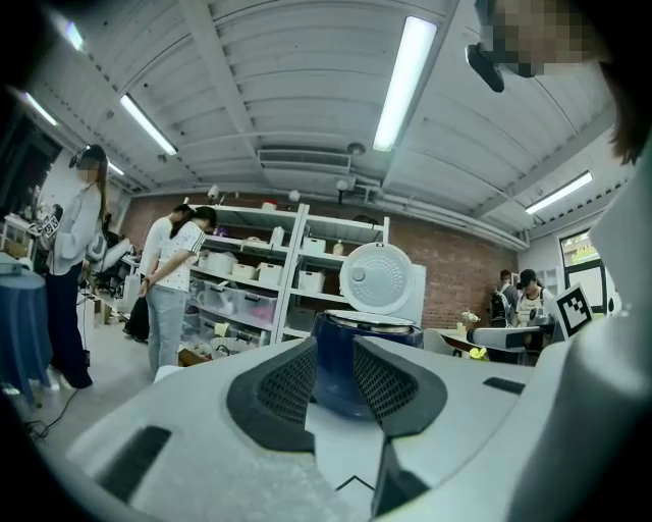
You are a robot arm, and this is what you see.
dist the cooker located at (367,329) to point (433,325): 2.56 m
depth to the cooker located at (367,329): 0.26 m
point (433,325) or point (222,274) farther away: point (433,325)
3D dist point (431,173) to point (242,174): 3.23 m
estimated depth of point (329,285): 2.10 m
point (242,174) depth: 2.48 m
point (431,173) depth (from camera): 1.84 m
